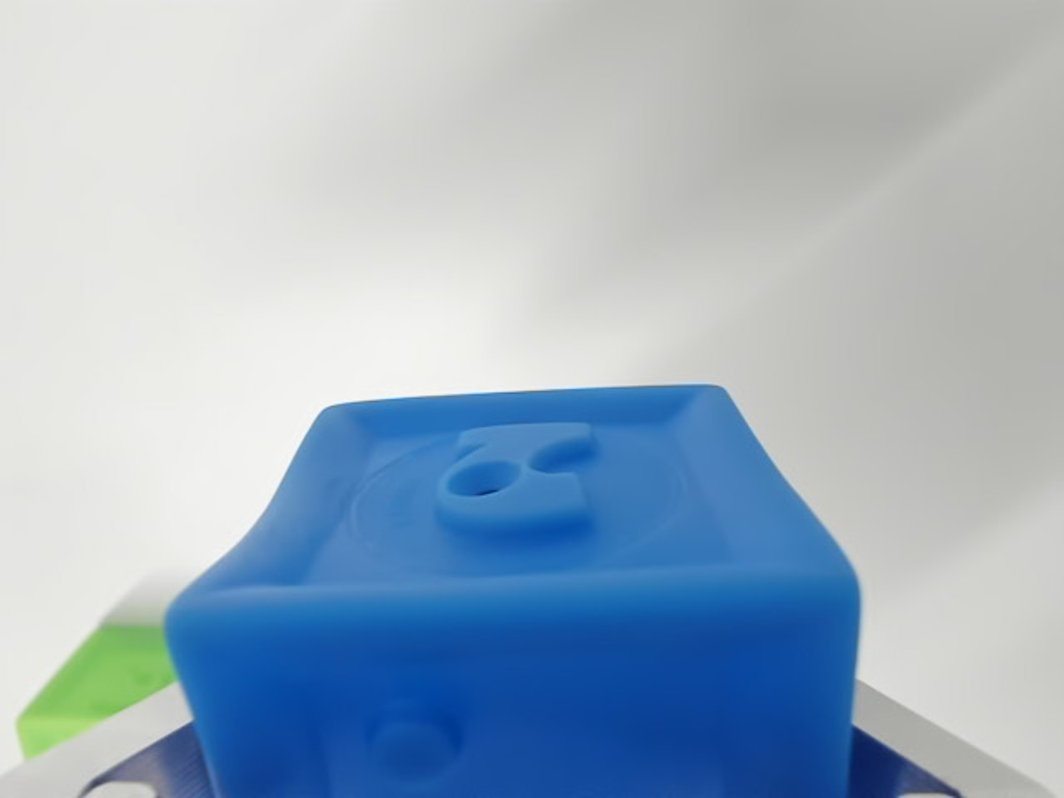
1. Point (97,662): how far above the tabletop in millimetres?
It's 18 millimeters up.
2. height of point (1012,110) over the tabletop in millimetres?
It's 0 millimeters up.
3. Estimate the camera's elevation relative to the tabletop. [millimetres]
The camera is at 267 millimeters.
